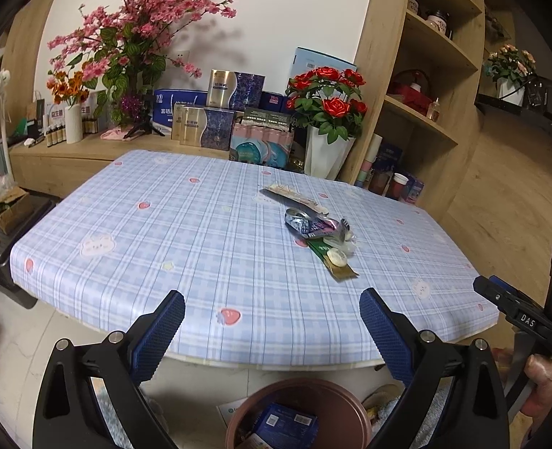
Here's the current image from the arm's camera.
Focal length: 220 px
- Depth check: is the point at (236, 40) in front of the point at (159, 269) from the camera's point of view?
A) No
B) Yes
- A)
- Figure out the depth difference between the point at (435, 150) and the closer point at (193, 201)
A) 47 inches
B) 7 inches
C) 13 inches
D) 24 inches
- C)
- the point at (293, 205) or the point at (321, 267) nearer to camera
A) the point at (293, 205)
B) the point at (321, 267)
- B)
